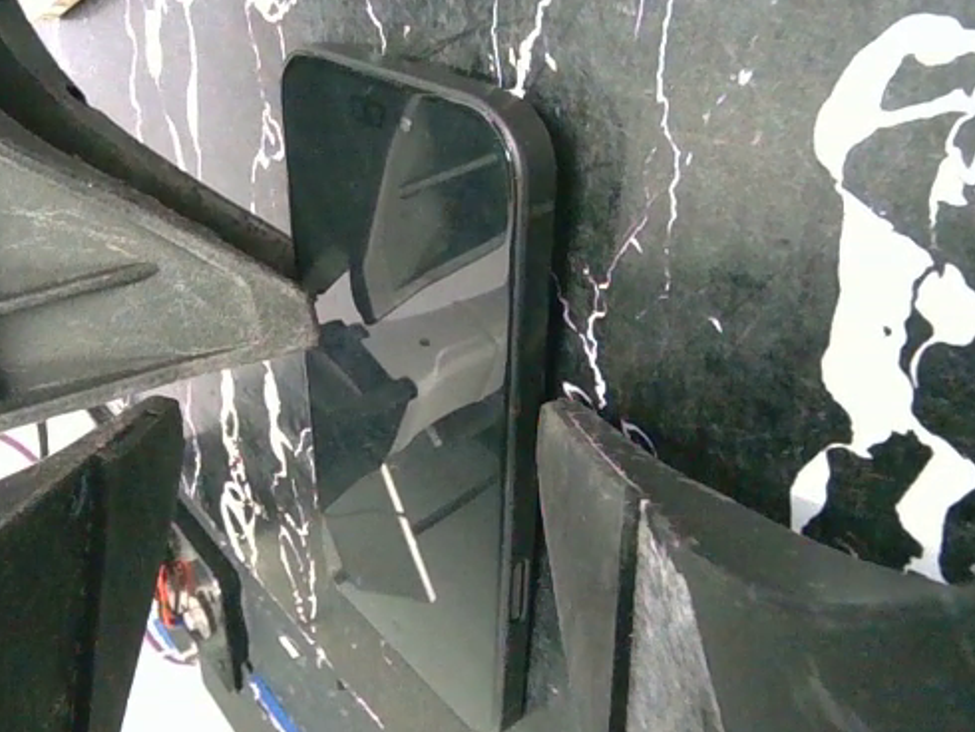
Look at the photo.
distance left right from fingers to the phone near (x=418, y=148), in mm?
right by 12 mm

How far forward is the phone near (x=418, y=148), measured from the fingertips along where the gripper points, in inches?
1.4 in

